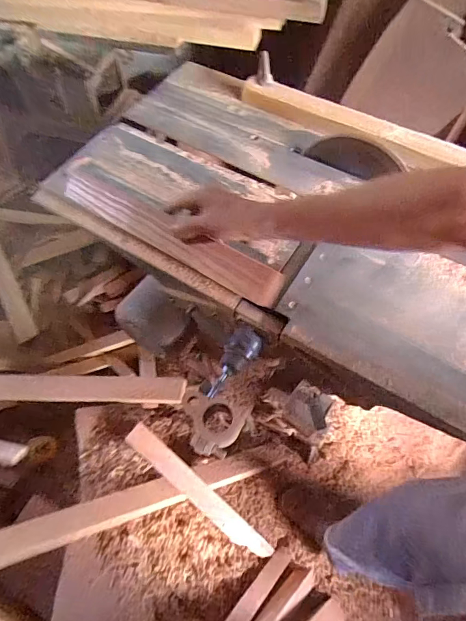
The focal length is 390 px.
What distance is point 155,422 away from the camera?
105.3cm

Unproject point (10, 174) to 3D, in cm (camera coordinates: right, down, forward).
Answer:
(-102.1, -62.2, 180.1)

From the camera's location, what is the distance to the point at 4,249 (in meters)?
1.57

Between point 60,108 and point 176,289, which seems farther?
point 60,108

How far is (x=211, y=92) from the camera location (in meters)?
0.86

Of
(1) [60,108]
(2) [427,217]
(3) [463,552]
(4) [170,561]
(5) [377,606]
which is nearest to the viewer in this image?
(2) [427,217]

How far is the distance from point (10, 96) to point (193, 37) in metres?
0.75

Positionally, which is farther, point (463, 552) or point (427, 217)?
point (463, 552)

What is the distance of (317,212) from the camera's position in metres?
0.45

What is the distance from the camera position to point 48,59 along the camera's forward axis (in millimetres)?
1230

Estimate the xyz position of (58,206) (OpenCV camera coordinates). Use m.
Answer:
(-0.323, -0.193, 0.727)

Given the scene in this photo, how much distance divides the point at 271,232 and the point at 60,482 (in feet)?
3.45

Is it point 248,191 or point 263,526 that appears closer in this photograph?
point 248,191

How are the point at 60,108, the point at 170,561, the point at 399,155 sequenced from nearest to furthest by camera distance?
the point at 399,155
the point at 170,561
the point at 60,108

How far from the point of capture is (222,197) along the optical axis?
1.637 ft

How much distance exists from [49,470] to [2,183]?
4.435 feet

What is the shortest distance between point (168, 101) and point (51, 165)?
100.8 cm

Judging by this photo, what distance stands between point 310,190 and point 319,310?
10.01 inches

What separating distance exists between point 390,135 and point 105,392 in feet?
2.67

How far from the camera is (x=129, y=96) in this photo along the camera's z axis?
1540mm

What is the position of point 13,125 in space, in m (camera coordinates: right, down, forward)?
(-0.836, -0.707, 1.502)

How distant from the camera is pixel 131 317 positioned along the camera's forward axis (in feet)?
2.69

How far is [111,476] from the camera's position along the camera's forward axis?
0.92 metres
